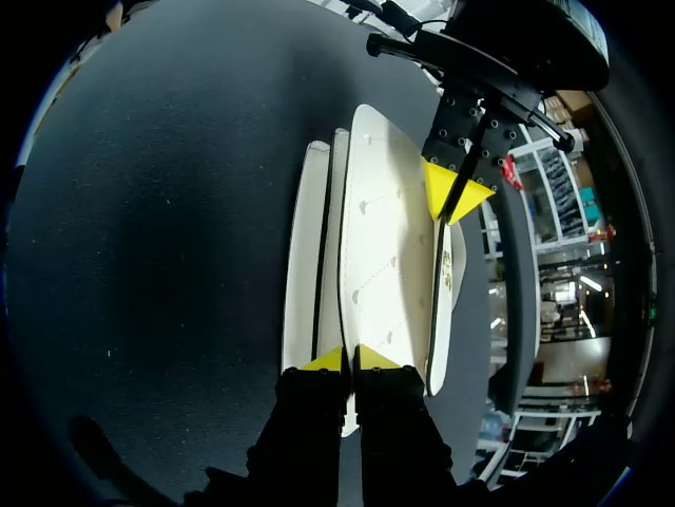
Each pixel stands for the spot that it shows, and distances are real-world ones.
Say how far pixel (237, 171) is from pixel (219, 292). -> Somewhere around 8.2 cm.
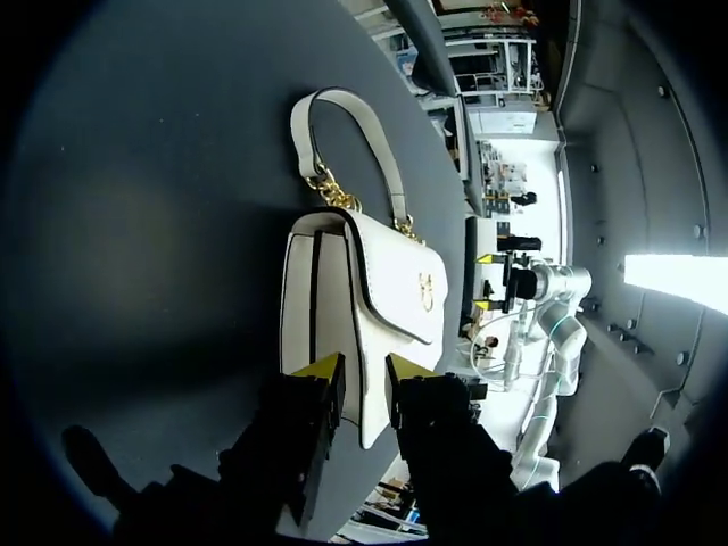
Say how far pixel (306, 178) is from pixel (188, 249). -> Somewhere around 8.9 cm.
